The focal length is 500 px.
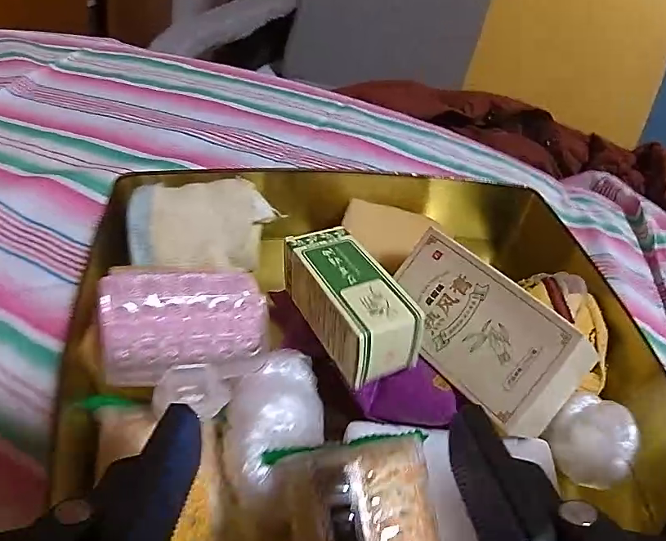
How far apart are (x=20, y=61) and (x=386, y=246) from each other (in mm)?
514

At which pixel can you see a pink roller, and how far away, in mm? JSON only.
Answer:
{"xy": [181, 328], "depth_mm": 180}

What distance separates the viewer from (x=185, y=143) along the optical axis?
0.392 metres

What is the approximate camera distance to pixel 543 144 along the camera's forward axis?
2.222 ft

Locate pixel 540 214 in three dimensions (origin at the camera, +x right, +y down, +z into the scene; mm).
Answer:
(140, -38, 318)

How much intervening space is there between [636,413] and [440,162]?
27.9 centimetres

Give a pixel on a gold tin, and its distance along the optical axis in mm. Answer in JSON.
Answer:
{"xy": [659, 418], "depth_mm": 215}

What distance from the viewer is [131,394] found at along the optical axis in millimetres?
199

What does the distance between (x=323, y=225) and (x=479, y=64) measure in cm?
74.8

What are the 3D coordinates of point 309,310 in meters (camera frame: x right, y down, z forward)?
(-0.010, 0.018, 0.218)

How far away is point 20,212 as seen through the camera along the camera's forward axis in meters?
0.299

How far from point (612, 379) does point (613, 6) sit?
0.857 m

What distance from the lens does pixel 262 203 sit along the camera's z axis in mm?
277

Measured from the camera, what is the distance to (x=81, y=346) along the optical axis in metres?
0.187

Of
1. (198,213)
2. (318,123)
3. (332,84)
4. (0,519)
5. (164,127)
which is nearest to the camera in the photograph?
(0,519)

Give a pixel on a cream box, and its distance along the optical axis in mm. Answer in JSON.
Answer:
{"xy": [499, 333], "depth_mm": 202}

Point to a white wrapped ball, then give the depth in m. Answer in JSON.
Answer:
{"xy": [593, 435], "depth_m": 0.200}

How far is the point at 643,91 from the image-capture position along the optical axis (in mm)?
814

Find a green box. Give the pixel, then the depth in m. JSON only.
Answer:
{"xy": [352, 316], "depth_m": 0.192}

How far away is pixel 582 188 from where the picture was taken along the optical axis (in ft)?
1.712

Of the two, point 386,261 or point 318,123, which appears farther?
point 318,123

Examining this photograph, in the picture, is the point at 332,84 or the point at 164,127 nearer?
the point at 164,127
